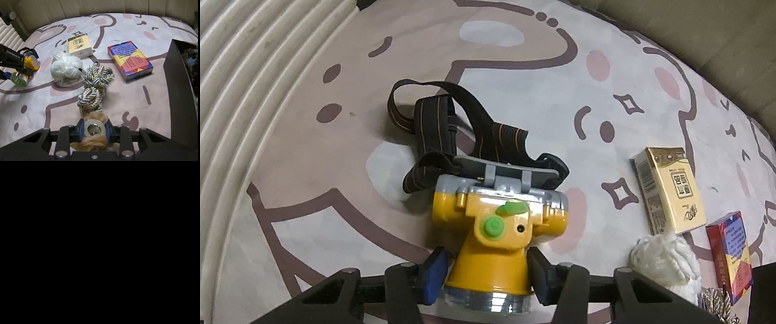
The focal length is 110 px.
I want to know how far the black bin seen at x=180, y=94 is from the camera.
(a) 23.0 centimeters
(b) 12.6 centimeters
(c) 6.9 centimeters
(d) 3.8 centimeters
b
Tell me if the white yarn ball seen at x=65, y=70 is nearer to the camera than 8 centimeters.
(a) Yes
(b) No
b
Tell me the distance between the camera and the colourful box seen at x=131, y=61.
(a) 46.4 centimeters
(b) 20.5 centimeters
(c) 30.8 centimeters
b
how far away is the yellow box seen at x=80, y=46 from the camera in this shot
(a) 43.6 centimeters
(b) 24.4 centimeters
b
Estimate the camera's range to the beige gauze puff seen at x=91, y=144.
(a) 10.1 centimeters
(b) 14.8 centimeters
a
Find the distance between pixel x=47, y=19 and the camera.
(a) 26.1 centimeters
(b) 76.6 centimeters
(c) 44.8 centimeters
c
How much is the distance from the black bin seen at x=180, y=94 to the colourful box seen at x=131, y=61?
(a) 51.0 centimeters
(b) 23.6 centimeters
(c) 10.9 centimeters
c
